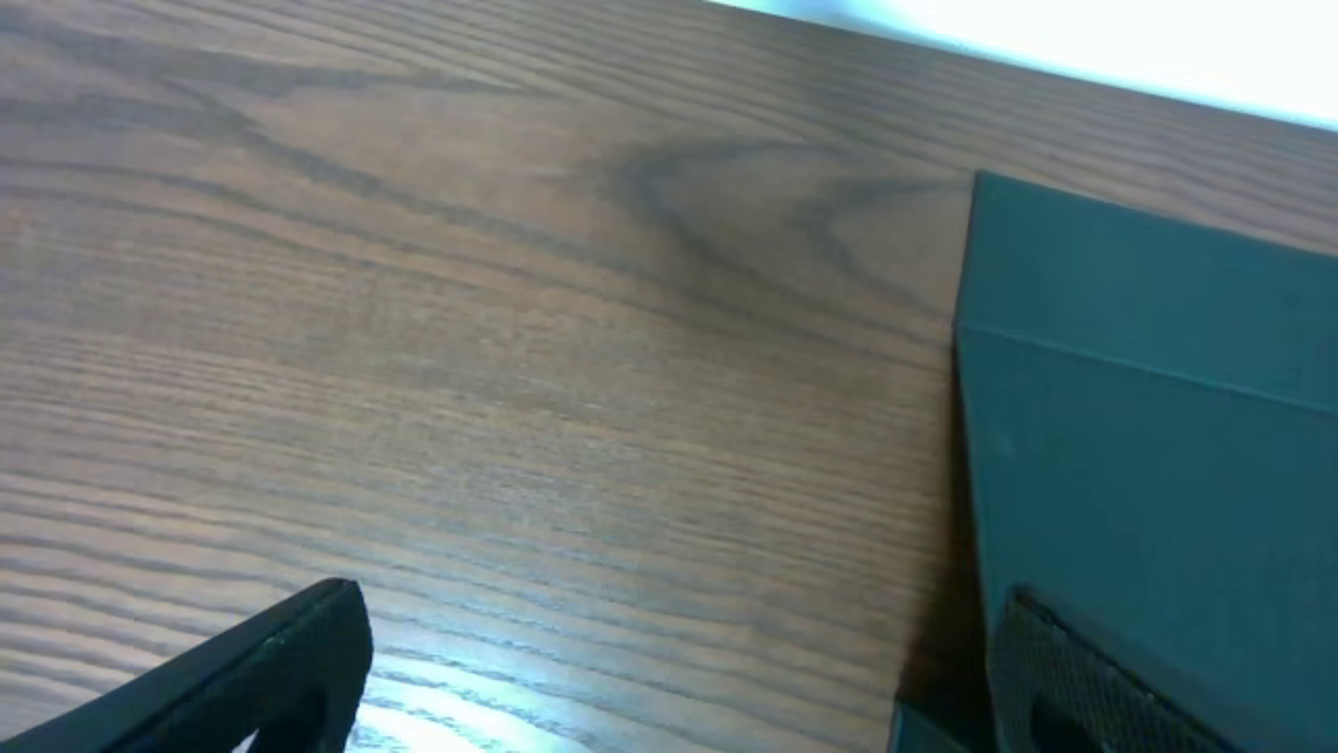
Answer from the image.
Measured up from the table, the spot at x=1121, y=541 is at 3 centimeters.
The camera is 29 centimeters above the table.
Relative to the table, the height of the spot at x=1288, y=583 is 3 centimeters.
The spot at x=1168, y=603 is 5 centimeters above the table.
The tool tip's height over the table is 20 centimeters.
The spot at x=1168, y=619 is 5 centimeters above the table.
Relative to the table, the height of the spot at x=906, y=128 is 0 centimeters.
